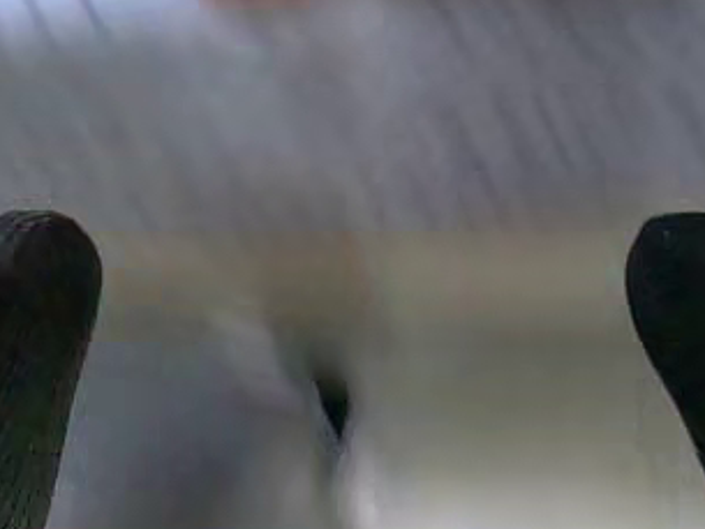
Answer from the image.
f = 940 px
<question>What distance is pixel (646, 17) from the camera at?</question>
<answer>28.1 cm</answer>
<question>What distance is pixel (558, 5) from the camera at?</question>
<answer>27.4 cm</answer>
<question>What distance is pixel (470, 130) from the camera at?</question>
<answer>34.8 cm</answer>
